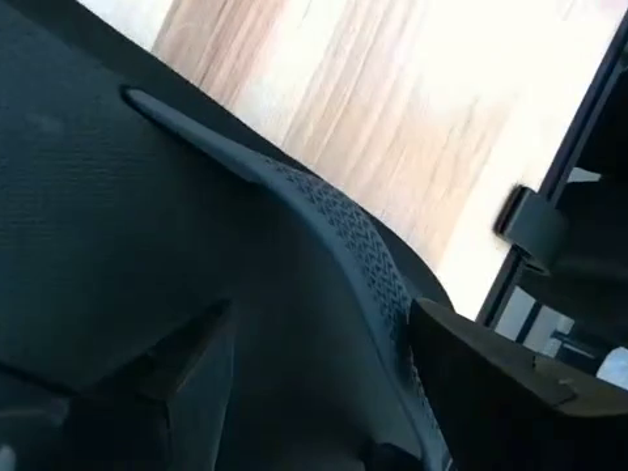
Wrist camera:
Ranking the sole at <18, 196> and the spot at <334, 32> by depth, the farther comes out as the spot at <334, 32>.
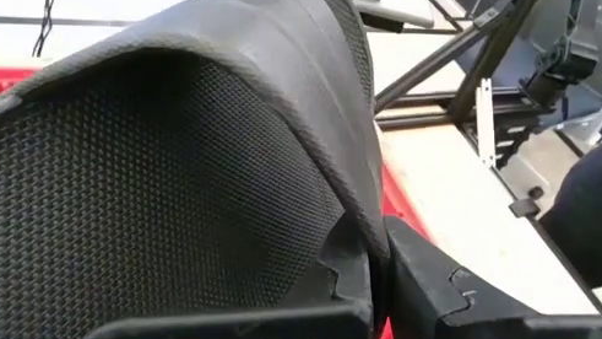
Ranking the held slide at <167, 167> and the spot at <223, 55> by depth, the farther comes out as the held slide at <167, 167>.
